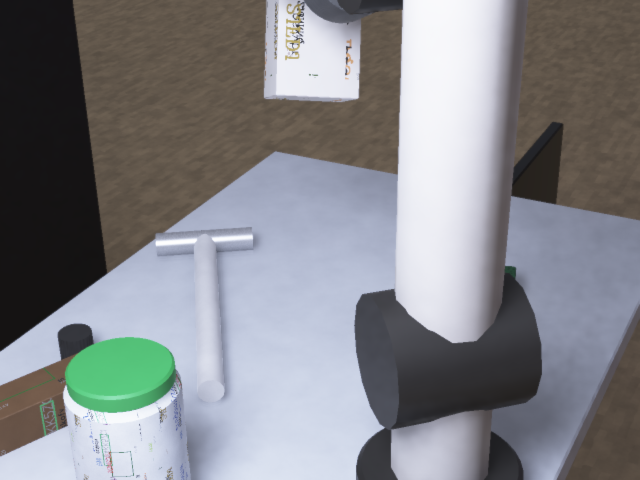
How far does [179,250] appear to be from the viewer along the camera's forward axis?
1219 mm

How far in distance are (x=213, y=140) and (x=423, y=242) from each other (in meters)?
2.980

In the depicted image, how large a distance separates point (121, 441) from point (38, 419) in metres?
0.183

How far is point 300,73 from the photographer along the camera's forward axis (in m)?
0.970

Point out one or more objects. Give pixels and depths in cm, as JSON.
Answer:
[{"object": "cap", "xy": [74, 339], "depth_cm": 102.4}]

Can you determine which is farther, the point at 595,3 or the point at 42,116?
the point at 595,3

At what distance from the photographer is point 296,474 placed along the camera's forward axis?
0.889 meters

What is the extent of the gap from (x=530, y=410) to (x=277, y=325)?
10.88 inches

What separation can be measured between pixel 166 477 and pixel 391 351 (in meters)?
0.207

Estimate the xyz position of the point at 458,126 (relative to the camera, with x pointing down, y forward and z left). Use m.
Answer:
(-0.071, 0.665, -0.086)

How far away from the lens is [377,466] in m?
0.843

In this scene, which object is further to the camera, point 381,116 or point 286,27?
point 381,116

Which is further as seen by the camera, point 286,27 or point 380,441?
point 286,27

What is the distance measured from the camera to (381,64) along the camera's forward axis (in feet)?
14.189

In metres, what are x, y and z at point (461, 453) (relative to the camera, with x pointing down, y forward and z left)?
(0.159, 0.793, -0.105)

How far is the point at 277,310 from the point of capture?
3.675ft

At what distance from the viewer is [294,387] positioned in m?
0.998

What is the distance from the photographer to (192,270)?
119.9 centimetres
